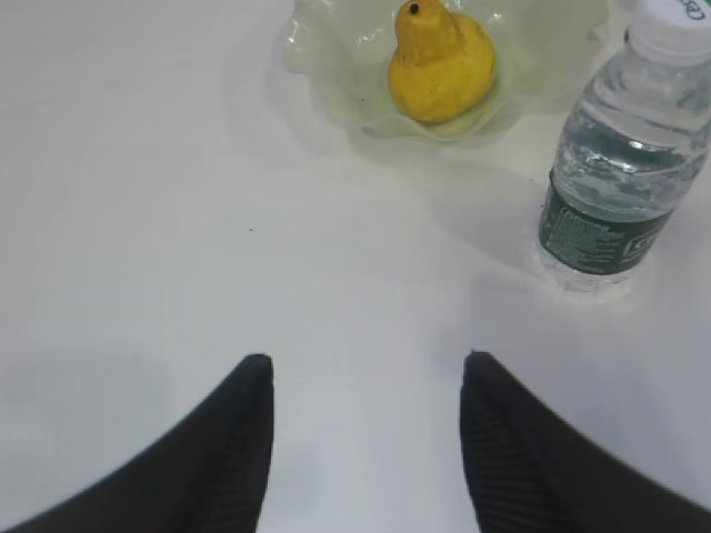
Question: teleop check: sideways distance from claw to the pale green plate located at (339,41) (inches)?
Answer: Best guess: 0.7 in left.

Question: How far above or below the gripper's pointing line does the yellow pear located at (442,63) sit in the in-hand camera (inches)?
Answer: Nudge it 2.3 in up.

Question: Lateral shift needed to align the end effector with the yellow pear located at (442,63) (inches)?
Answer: Probably 2.0 in right.

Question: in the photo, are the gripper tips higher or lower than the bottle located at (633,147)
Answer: In the photo, the gripper tips appear lower than the bottle located at (633,147).

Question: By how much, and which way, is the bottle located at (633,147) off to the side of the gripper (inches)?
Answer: Something like 4.3 in right.

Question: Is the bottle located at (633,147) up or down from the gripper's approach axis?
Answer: Go up.

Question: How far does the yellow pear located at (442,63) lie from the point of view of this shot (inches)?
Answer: About 13.9 in.

